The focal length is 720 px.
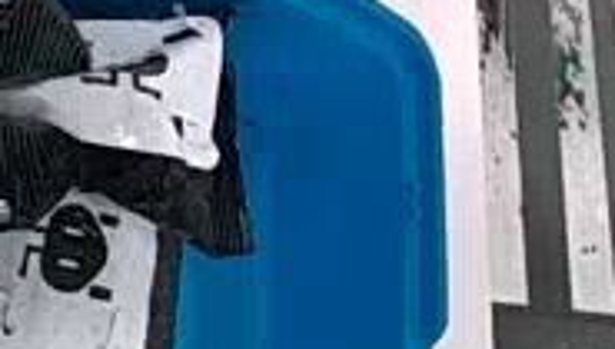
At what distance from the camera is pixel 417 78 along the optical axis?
289mm

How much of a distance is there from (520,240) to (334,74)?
1.990 metres

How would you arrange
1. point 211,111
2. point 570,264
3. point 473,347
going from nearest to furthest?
point 211,111 < point 473,347 < point 570,264

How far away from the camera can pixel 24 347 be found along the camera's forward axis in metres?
0.202

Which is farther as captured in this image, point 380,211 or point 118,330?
point 380,211

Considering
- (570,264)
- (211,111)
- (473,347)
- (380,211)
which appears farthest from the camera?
(570,264)

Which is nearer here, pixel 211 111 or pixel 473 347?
pixel 211 111

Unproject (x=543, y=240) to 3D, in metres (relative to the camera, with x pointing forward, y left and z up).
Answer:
(2.298, -0.743, -0.205)

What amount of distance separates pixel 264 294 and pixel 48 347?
107 millimetres

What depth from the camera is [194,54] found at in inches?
7.96

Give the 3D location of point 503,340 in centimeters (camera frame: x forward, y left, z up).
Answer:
(201.5, -53.4, -44.8)

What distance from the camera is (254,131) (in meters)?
0.310

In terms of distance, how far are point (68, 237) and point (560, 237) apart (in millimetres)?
2357

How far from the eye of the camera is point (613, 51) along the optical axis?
10.098 ft

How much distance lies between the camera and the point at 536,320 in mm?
2180

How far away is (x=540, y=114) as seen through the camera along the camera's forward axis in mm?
2413

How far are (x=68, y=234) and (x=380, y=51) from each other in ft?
0.446

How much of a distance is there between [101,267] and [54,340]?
2.4 cm

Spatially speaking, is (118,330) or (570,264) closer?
(118,330)

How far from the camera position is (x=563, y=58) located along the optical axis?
2639mm

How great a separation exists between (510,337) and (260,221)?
1.889 meters

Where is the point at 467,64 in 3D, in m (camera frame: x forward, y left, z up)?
(0.472, -0.105, 0.073)

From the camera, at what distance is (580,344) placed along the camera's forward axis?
7.821 feet
